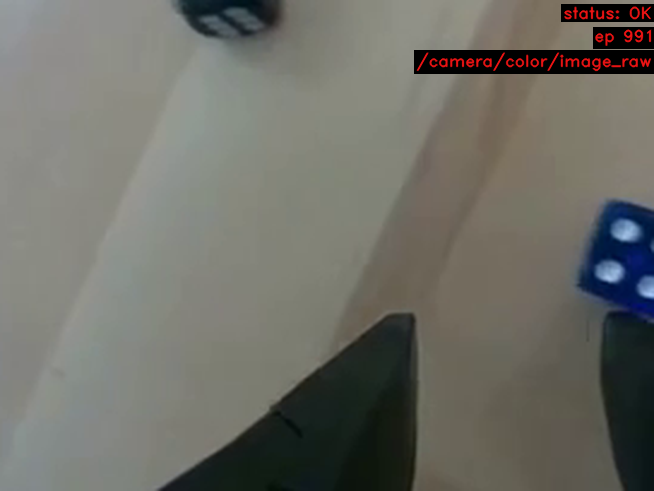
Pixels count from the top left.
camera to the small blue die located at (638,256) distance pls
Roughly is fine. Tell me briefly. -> Roughly 10 centimetres from the viewpoint.
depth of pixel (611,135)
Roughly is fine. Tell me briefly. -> 11 centimetres from the camera.
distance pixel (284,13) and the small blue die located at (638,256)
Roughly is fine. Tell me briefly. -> Looks like 7 centimetres.
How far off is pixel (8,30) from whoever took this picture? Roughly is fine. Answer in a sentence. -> I'd estimate 15 centimetres.
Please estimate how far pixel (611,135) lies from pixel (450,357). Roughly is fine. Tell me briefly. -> roughly 4 centimetres
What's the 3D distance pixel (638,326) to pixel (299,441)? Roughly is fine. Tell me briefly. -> approx 5 centimetres
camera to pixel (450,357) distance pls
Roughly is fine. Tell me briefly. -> Around 12 centimetres.
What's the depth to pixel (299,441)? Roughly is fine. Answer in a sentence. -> Pixel (299,441) sits about 7 centimetres away.
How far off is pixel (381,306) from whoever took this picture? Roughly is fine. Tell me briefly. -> 12 centimetres or so.
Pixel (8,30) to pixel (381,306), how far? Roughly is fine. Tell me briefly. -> About 8 centimetres apart.
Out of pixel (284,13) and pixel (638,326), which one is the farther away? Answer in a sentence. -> That's pixel (284,13).
